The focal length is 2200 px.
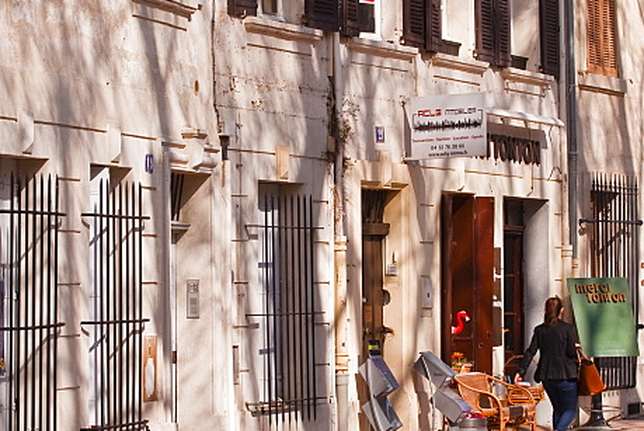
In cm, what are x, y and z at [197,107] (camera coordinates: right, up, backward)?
(-95, 82, -1661)

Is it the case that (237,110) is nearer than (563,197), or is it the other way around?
(237,110)

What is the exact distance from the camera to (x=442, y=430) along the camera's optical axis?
20671mm

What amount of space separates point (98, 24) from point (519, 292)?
9636mm

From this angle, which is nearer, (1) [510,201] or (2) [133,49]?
(2) [133,49]

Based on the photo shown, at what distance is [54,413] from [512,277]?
32.8 feet

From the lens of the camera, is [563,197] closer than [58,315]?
No

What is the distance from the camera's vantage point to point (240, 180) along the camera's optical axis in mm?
17306

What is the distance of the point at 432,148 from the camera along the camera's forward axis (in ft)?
64.6

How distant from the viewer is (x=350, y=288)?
19.1 metres

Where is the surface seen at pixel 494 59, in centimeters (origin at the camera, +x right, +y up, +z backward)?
(174, 157, -2218)

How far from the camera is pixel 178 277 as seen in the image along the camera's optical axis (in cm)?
1691

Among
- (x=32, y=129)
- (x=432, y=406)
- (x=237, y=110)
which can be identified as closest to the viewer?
(x=32, y=129)

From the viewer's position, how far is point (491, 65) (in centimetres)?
2223

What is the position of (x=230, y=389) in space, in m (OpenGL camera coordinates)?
(-0.70, -1.34, -16.96)

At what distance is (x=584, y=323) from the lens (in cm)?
2379

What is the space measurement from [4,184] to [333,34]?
5.57 m

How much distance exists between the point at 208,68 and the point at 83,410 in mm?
3324

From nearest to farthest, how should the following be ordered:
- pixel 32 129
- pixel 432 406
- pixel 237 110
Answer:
pixel 32 129, pixel 237 110, pixel 432 406

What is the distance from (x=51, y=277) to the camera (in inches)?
563

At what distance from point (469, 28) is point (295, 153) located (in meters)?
4.14

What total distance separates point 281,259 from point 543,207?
242 inches

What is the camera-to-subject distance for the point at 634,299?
2614cm
